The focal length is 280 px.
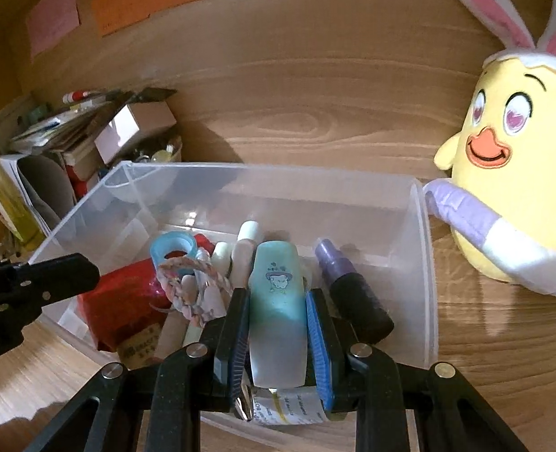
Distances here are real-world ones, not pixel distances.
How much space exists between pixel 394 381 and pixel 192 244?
186mm

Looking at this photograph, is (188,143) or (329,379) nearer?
(329,379)

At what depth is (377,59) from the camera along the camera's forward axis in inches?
8.42

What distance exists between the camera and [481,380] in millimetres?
126

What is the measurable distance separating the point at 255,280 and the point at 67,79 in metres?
0.427

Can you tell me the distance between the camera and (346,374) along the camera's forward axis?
72 millimetres

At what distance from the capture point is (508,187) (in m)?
0.123

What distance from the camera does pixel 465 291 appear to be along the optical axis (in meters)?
0.179

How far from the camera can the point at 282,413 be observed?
0.342ft

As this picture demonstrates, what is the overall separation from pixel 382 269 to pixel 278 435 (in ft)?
0.531

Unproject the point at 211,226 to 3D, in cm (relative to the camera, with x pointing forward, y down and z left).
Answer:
(25.4, 0.0, 6.1)

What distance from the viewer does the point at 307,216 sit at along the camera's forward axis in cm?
21.4

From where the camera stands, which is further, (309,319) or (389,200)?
(389,200)

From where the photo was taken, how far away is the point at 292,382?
104 mm

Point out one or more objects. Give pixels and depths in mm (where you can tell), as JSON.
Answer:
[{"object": "blue tape roll", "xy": [173, 248], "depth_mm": 218}, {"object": "clear plastic bin", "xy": [423, 255]}, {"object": "purple bottle", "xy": [354, 290], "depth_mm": 166}, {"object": "teal tube", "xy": [277, 308], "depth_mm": 114}, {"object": "red packet", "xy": [127, 304], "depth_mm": 177}, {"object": "braided cord", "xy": [194, 285]}]

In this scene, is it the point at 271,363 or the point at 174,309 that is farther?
the point at 174,309

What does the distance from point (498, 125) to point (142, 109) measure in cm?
31.9

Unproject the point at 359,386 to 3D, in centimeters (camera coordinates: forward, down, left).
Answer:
(6.7, 4.5, -2.3)
